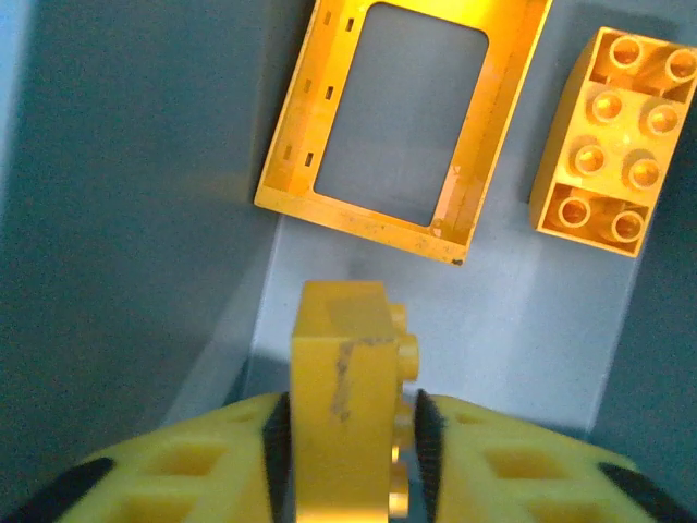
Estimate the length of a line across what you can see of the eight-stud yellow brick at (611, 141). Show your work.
Actual size ≈ 6.4 cm
Edge pixels: (578, 242), (646, 37)
Apparent size = √((646 - 578)² + (242 - 37)²) = 216 px
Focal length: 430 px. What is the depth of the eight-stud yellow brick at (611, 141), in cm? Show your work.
Distance = focal length · actual size / apparent size = 430 · 6.4 / 216 = 12.7 cm
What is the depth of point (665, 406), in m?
0.12
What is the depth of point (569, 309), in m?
0.15
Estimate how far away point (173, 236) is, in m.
0.09
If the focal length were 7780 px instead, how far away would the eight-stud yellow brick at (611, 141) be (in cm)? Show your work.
Distance = focal length · actual size / apparent size = 7780 · 6.4 / 216 = 230.5 cm
